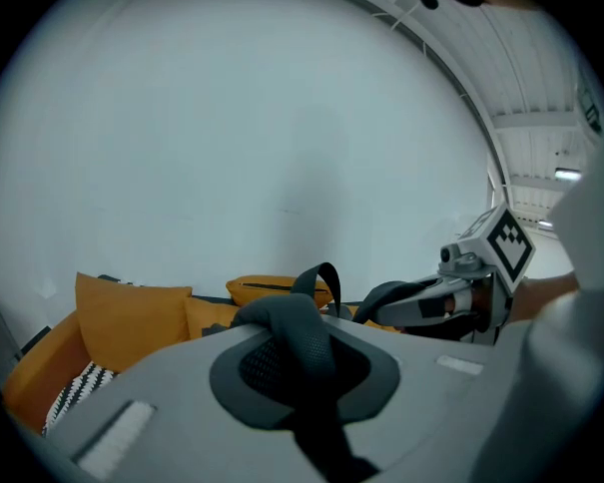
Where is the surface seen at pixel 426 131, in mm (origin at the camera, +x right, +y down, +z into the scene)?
(768, -693, 649)

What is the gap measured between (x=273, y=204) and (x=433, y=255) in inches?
42.60

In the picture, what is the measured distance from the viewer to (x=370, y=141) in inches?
22.35

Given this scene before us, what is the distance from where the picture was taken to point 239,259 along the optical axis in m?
0.513

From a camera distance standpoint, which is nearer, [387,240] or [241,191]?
[241,191]

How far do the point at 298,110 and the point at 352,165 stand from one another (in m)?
0.305

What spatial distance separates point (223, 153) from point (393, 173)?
0.736m

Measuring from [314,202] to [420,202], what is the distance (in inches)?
25.81

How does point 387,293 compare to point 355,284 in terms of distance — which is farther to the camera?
point 355,284

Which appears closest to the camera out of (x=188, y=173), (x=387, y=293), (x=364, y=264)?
(x=387, y=293)

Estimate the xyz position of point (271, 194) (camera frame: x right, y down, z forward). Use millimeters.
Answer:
(-108, -165, 508)

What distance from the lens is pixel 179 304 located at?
350mm

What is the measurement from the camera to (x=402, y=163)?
0.635 meters

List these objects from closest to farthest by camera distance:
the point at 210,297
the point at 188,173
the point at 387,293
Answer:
the point at 387,293 < the point at 188,173 < the point at 210,297

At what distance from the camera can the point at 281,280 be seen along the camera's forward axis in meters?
0.478

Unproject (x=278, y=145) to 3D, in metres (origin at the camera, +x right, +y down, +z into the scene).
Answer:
(-0.085, -0.341, 0.480)

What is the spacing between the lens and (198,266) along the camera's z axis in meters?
0.475

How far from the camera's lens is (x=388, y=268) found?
28.18 inches

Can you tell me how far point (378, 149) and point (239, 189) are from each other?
0.623m

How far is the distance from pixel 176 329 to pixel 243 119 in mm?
713

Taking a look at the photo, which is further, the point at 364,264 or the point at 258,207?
the point at 364,264

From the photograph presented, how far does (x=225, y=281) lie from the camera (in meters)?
0.508

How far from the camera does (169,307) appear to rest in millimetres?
337
